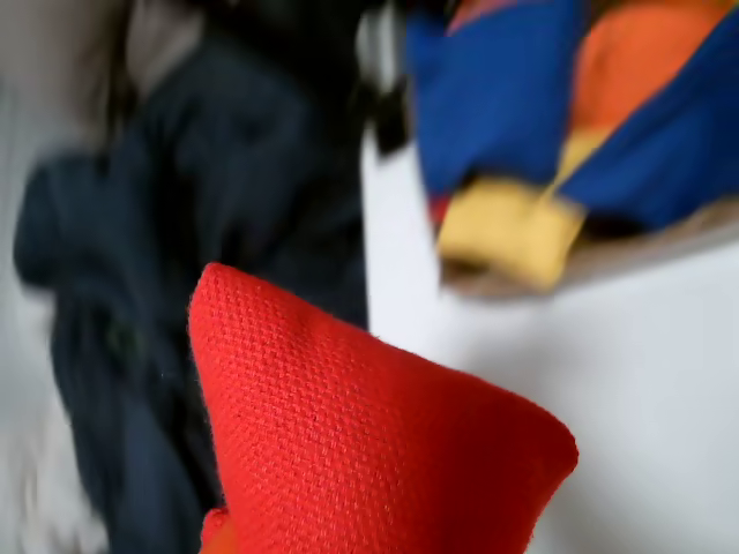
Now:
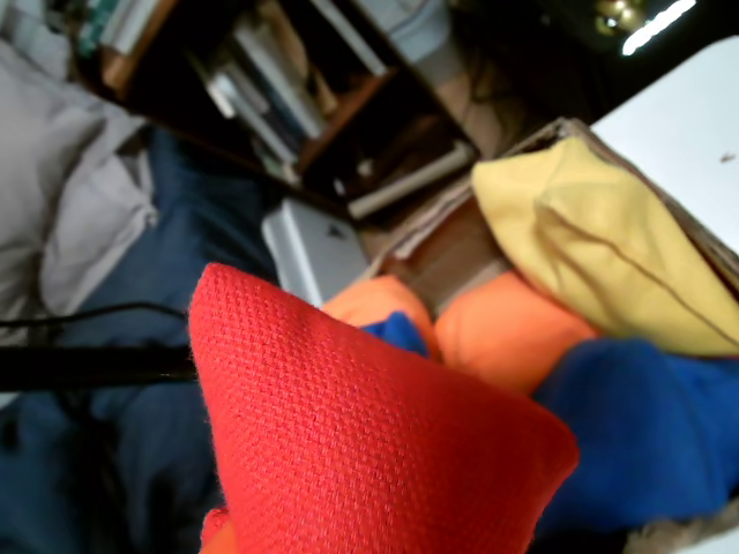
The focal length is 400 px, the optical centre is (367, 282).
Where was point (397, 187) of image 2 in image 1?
hidden
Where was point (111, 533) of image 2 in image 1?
[181, 262]
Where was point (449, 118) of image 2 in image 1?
out of view
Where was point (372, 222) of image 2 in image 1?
hidden
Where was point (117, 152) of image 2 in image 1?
out of view
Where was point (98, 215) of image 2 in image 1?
out of view
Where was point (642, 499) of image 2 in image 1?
[720, 171]
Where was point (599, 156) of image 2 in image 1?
out of view
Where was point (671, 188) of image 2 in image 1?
out of view
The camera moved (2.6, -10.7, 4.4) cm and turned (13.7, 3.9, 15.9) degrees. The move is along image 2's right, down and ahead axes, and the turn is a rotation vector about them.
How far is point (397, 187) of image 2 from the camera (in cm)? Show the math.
In image 1: hidden, so can't triangulate
Depth ≈ 71.5 cm
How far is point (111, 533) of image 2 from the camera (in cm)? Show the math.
In image 1: (181, 262)
Lens distortion: small
With the camera's turn undone = (181, 262) rotated by (-13.7, -3.9, -15.9) degrees = (156, 418)
Disparity in y = 418 - 533 = -115 px
Pixels from centre = 418 - 282 = 136 px
Depth = (focal length · move down - pixels from centre · move ahead) / disparity = (400 · (-10.7) - 136 · 4.4) / (-115) = (-4280 - 598.4) / (-115) = -4878.4 / (-115) = 42.4 cm
